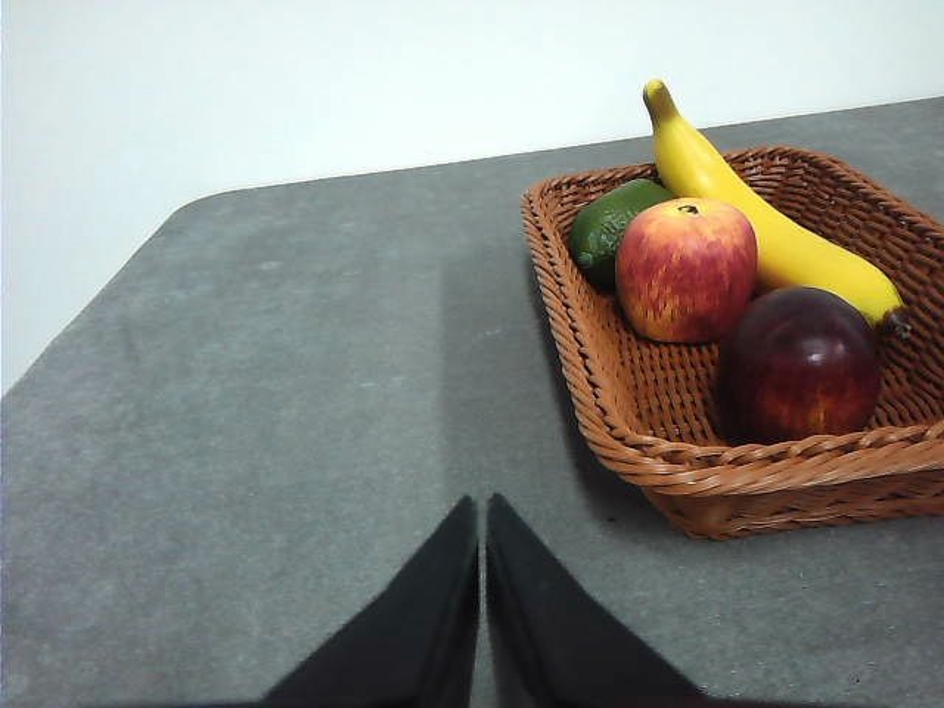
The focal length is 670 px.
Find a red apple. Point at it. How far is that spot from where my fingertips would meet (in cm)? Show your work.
Where the fingertips would meet: at (488, 515), depth ≈ 12.3 cm
Red apple: at (686, 254), depth ≈ 31.4 cm
Ahead = object depth − fingertip depth = 31.4 − 12.3 = 19.1 cm
Right of the fingertips ≈ 9.4 cm
Down from the fingertips ≈ -7.7 cm
Straight-line distance = √(ahead² + right² + down²) = √(19.1² + 9.4² + (-7.7)²) = 22.6 cm
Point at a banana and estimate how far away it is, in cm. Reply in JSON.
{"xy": [794, 257], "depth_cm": 34.0}
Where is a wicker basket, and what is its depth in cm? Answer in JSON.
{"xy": [640, 394], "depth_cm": 32.2}
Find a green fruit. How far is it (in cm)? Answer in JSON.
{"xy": [601, 221], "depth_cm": 38.4}
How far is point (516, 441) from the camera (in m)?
0.318
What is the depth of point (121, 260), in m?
0.727
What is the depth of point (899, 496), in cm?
24.0
